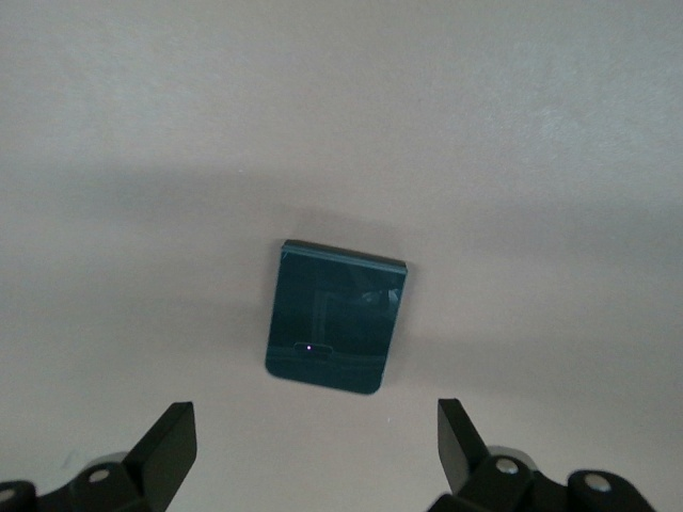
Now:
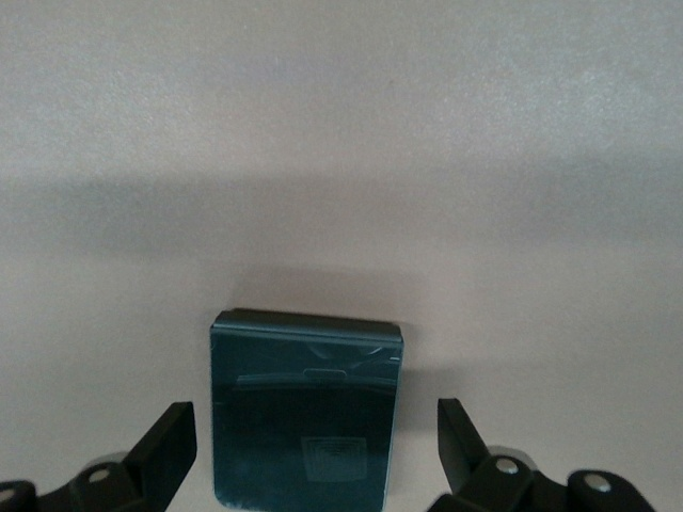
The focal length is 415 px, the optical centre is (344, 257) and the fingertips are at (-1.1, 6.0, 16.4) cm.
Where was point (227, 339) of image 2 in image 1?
[292, 256]
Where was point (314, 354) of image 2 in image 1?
[348, 274]
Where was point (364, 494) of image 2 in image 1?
[367, 378]
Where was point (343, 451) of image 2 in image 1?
[357, 347]
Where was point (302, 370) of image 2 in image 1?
[338, 284]
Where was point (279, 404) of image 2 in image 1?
[319, 306]
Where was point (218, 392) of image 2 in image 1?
[280, 293]
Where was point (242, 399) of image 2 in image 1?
[295, 300]
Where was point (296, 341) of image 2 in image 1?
[337, 262]
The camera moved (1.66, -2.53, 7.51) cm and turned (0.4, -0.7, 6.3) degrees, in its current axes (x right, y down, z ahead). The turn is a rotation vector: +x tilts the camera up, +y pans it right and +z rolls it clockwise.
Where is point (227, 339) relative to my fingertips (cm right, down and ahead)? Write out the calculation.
Match in image 1: (292, 256)
Lens distortion: small
With the camera's turn undone = (292, 256) rotated by (-0.4, 0.7, -6.3) degrees = (297, 264)
Shift in y = 264 − 339 = -75 px
Pixels from centre = 264 − 257 = 7 px
Depth = (focal length × move down − pixels from centre × move ahead) ÷ shift = (415 × (-2.53) − 7 × 7.51) ÷ (-75) = (-1049.95 − 52.57) ÷ (-75) = -1102.52 ÷ (-75) = 14.7 cm
Right of the camera = (x − centre x) × depth ÷ focal length = (227 − 344) × 14.7 ÷ 415 = -4.1 cm
Down from the camera = (y − centre y) × depth ÷ focal length = (339 − 257) × 14.7 ÷ 415 = 2.9 cm
Offset = (right, down, depth) − fingertips = (-4.1, 2.9, 14.7) − (-1.1, 6.0, 16.4) = (-3.0, -3.1, -1.7) cm
Between the fingers? no
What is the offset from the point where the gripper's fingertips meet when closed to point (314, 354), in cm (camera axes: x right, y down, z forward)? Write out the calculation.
Match in image 1: (348, 274)
Lens distortion: small
With the camera's turn undone = (348, 274) rotated by (-0.4, 0.7, -6.3) degrees = (355, 276)
Shift in y = 276 − 354 = -78 px
Pixels from centre = 276 − 257 = 19 px
Depth = (focal length × move down − pixels from centre × move ahead) ÷ shift = (415 × (-2.53) − 19 × 7.51) ÷ (-78) = (-1049.95 − 142.69) ÷ (-78) = -1192.64 ÷ (-78) = 15.3 cm
Right of the camera = (x − centre x) × depth ÷ focal length = (314 − 344) × 15.3 ÷ 415 = -1.1 cm
Down from the camera = (y − centre y) × depth ÷ focal length = (354 − 257) × 15.3 ÷ 415 = 3.6 cm
Offset = (right, down, depth) − fingertips = (-1.1, 3.6, 15.3) − (-1.1, 6.0, 16.4) = (0.0, -2.4, -1.1) cm
Between the fingers? no
